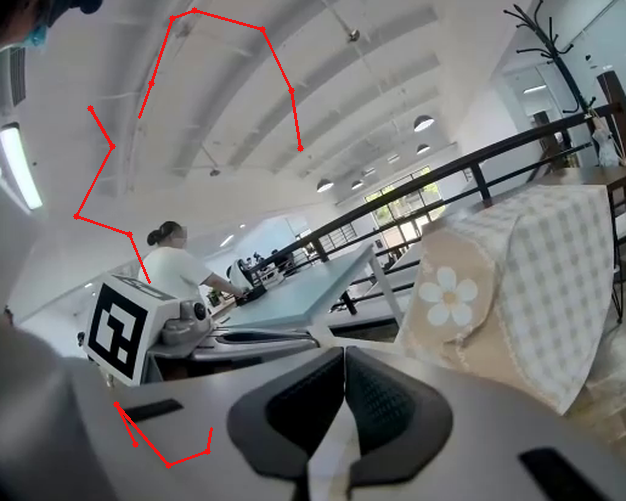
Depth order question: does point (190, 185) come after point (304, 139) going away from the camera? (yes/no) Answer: no
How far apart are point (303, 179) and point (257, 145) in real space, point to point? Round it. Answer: approximately 2.5 metres
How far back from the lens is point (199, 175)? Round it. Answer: approximately 4.0 metres
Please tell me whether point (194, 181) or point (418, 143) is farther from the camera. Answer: point (418, 143)
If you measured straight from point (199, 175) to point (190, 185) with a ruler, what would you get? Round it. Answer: approximately 0.3 metres
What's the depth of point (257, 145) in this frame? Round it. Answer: approximately 4.1 metres
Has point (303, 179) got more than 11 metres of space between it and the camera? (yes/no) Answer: no
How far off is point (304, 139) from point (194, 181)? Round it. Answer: approximately 3.0 metres
